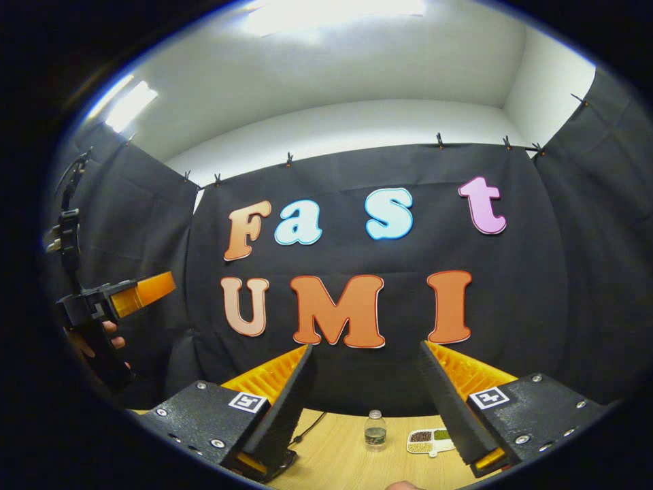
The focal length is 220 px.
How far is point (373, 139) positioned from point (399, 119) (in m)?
0.334

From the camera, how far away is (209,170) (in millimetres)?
1879

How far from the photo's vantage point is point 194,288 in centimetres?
99.3

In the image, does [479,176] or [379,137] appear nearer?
[479,176]

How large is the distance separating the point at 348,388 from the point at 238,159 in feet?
6.878

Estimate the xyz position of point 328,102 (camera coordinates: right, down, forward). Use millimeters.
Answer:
(-57, -1455, 1570)

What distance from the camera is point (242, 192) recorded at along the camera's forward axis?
42.71 inches

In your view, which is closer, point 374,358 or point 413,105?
point 374,358

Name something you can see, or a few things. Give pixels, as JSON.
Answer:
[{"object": "little tray", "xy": [430, 440]}, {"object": "small clear bottle", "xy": [375, 430]}]

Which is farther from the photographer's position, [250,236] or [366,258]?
[250,236]

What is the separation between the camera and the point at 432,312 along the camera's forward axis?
2.115ft

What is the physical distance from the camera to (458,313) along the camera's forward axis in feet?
1.997

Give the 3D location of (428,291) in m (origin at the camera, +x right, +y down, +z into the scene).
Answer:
(0.342, 0.182, 0.664)

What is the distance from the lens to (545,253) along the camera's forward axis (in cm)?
49.4

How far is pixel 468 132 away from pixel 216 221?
6.123 ft

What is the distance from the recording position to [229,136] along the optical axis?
186.9 cm

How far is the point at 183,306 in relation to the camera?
3.118 feet

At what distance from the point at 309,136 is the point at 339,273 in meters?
1.418
